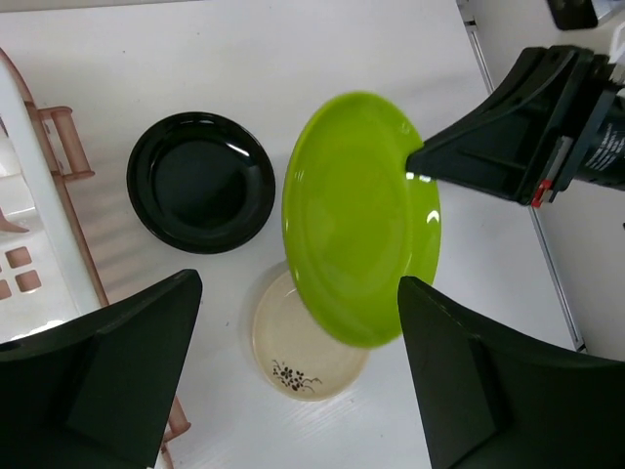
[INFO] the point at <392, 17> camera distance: 55.8 cm
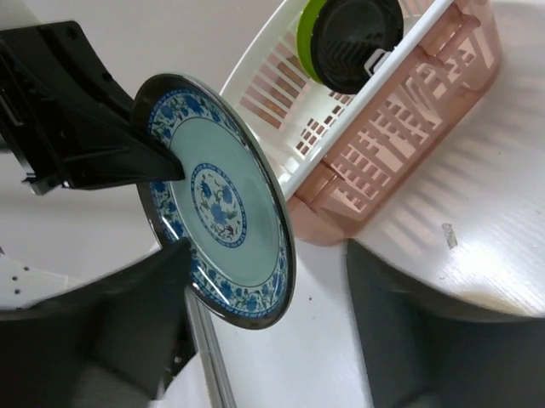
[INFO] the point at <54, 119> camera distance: 20.9 cm
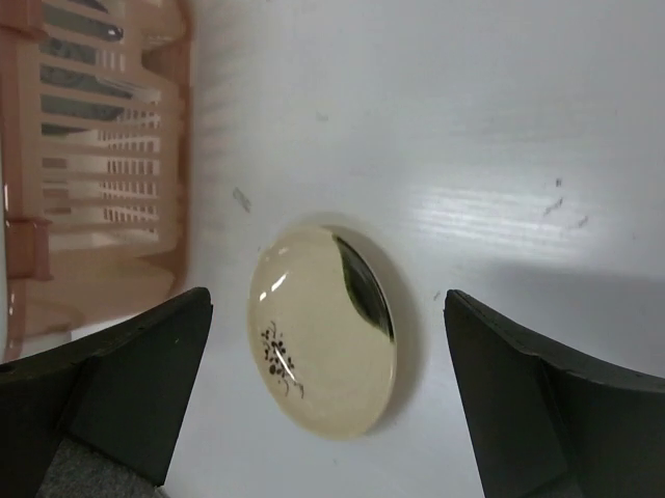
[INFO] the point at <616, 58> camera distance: 17.3 cm
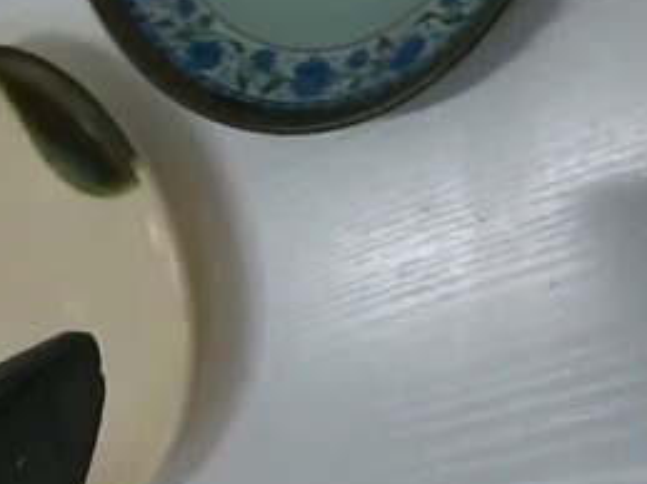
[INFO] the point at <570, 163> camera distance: 21.9 cm
